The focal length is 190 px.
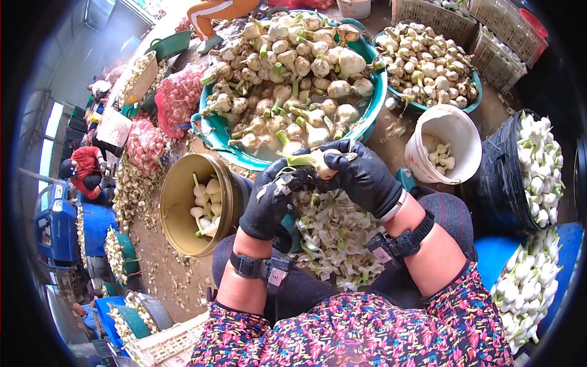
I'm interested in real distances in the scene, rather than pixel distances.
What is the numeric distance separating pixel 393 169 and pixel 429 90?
1.164 ft

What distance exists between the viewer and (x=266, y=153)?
474mm

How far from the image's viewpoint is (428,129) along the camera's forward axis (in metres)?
0.649

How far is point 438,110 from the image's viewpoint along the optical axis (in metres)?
0.477

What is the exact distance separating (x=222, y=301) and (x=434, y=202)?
0.407 m

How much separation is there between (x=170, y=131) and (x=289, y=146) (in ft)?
3.134

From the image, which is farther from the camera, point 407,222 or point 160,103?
point 160,103

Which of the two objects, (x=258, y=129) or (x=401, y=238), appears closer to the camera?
(x=401, y=238)

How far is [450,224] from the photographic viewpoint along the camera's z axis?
0.760 ft

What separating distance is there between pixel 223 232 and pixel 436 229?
0.452 metres

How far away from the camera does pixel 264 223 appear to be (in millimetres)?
269

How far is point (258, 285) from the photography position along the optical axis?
0.268 metres

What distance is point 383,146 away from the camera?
0.729 m

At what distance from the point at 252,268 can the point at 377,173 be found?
9.02 inches

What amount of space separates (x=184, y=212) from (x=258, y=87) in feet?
1.662

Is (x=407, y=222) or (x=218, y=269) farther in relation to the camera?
(x=218, y=269)

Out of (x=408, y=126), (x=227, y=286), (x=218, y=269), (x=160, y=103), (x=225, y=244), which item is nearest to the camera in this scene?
(x=227, y=286)

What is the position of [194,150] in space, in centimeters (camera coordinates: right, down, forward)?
(-64.5, -19.2, 96.8)

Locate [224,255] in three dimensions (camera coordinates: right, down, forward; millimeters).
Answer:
(-157, 144, 331)

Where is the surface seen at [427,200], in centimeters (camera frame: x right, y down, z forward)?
(24.1, 3.6, 30.9)

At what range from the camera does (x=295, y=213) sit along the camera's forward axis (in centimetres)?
75.1

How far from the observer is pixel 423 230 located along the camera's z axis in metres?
0.214

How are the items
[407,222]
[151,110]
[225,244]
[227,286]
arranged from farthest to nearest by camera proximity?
[151,110], [225,244], [227,286], [407,222]
